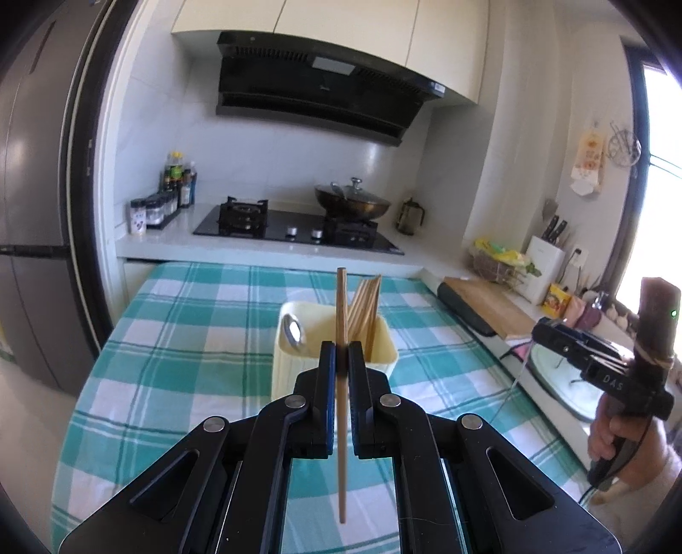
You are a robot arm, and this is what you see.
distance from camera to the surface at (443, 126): 1088 millimetres
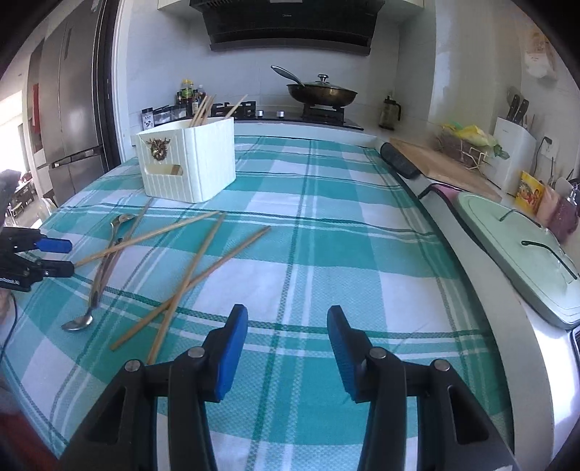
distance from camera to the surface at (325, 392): 135 millimetres
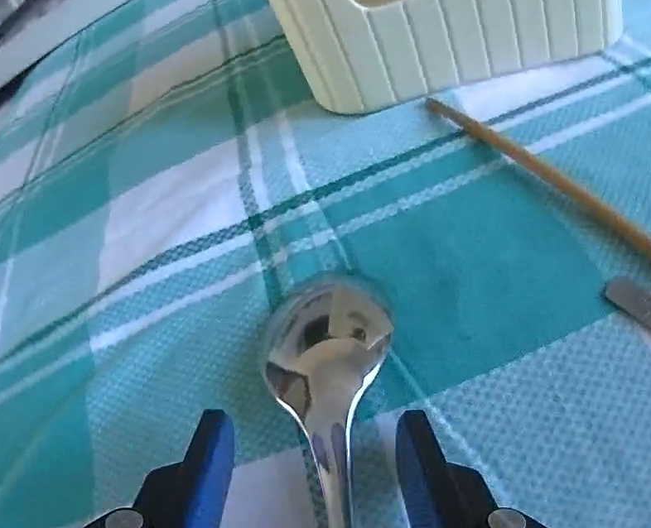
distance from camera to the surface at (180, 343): 176 millimetres
